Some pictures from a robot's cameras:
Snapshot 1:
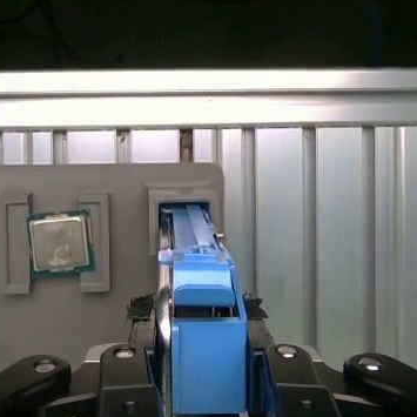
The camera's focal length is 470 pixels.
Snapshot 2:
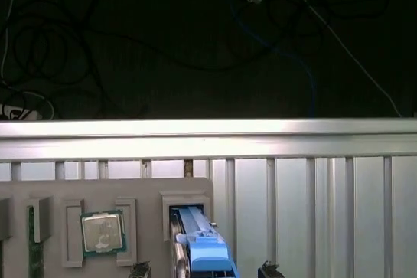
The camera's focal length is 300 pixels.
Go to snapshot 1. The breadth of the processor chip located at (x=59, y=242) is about 36 millimetres.
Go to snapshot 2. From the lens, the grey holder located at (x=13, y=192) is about 265 millimetres away.
